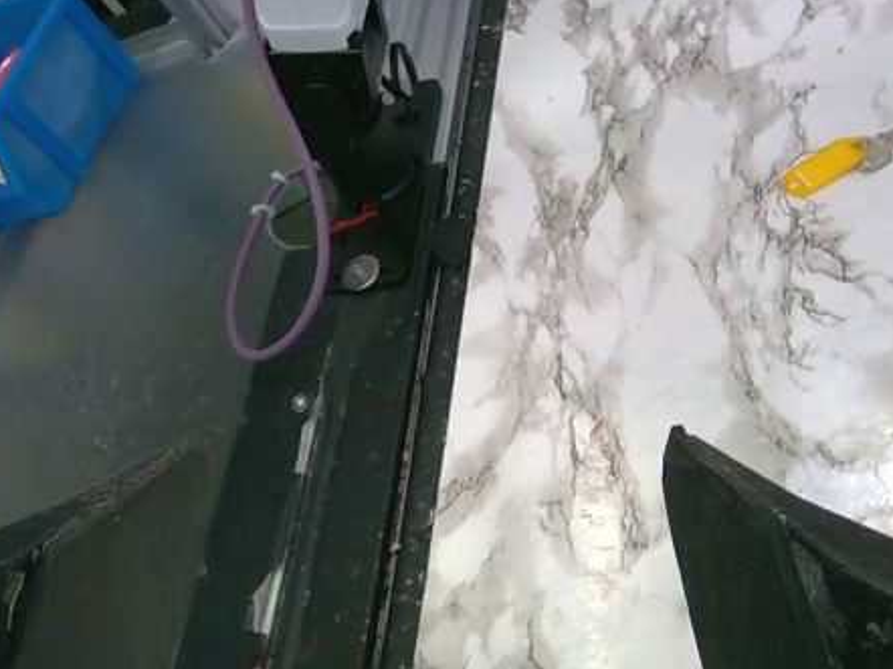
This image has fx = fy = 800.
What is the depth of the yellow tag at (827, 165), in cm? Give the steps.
Physical span ≈ 5.0 cm
Opposite edges: (784, 190), (865, 143)
Span in pixels = sqrt((865 - 784)^2 + (190 - 143)^2) = 94 px
Distance = focal length * physical span / span in pixels = 800 * 5.0 / 94 = 42.6 cm
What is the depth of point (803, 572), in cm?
8.9
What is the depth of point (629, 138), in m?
0.525
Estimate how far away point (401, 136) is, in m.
0.572
